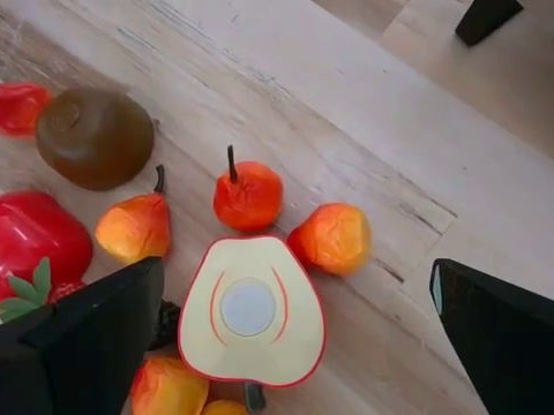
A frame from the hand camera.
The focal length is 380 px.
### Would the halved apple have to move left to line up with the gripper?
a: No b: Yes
a: No

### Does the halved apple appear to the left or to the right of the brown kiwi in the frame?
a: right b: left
a: right

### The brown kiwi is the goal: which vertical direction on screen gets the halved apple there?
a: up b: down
a: up

